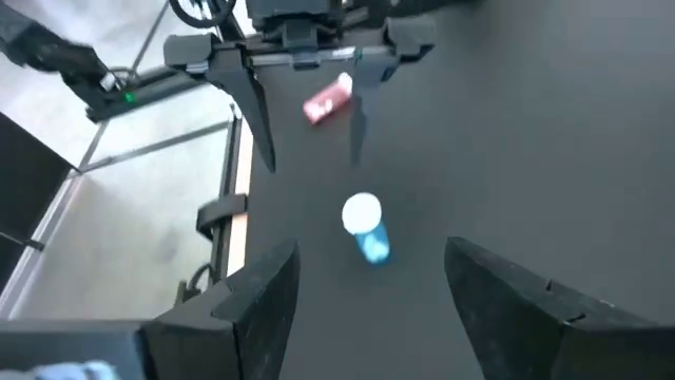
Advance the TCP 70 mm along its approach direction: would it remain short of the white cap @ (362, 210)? Yep.
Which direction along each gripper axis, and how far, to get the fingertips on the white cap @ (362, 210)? Right by 5 mm, down by 39 mm and forward by 121 mm.
